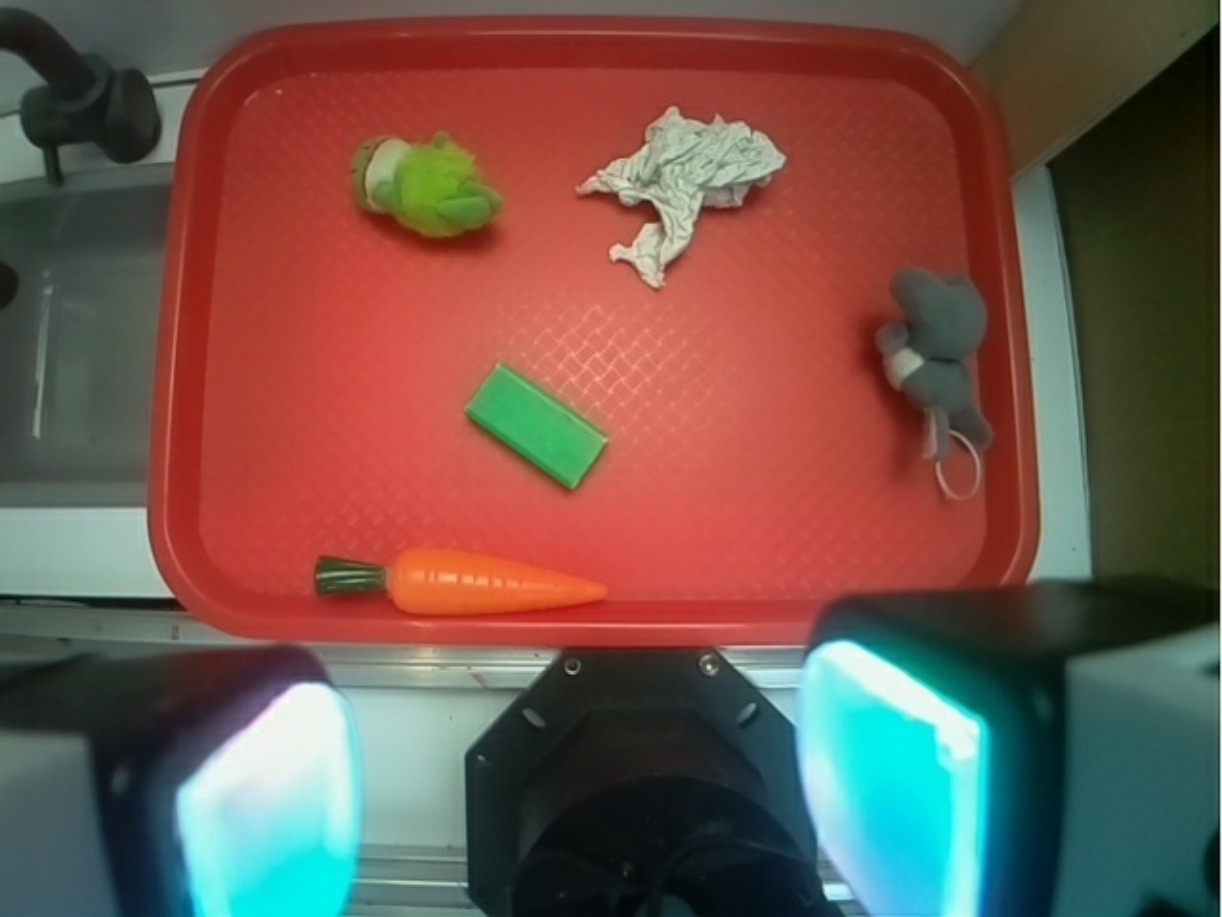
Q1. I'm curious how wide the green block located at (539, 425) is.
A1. 29 millimeters.

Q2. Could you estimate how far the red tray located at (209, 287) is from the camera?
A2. 300 millimeters.

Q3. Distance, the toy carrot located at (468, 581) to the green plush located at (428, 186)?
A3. 174 millimeters.

